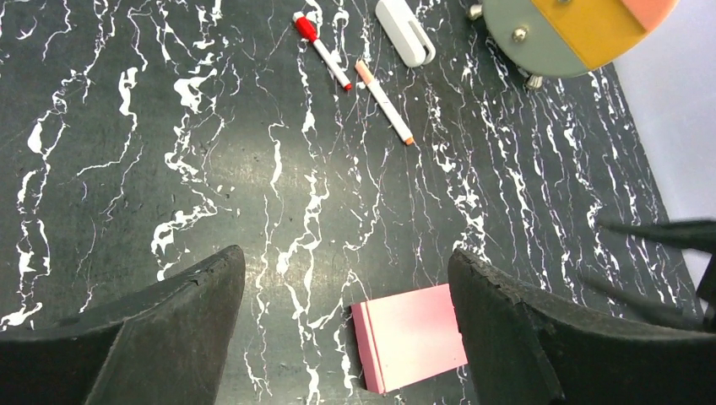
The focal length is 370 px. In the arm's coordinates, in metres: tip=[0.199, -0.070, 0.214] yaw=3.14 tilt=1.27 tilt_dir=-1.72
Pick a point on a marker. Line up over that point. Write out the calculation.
Marker: pixel (401, 128)
Going straight down, the gripper lands at: (247, 299)
Error right in the picture ≈ 0.164 m
Error up in the picture ≈ 0.214 m
Picture right, in the arm's axes = (cos(yaw), sin(yaw)) = (cos(3.14), sin(3.14)) = (-1.000, 0.002)
Picture up, in the arm's axes = (-sin(yaw), cos(yaw)) = (-0.002, -1.000)
Move = error right × picture right + error up × picture up = 0.164 × (-1.000, 0.002) + 0.214 × (-0.002, -1.000) = (-0.164, -0.214) m
Goal = tip + move = (0.199, -0.070) + (-0.164, -0.214) = (0.035, -0.284) m
Length of the move = √((-0.164)² + (-0.214)²) = 0.270 m
Already lined up (within 0.02 m)? 0.270 ≥ 0.02, so no
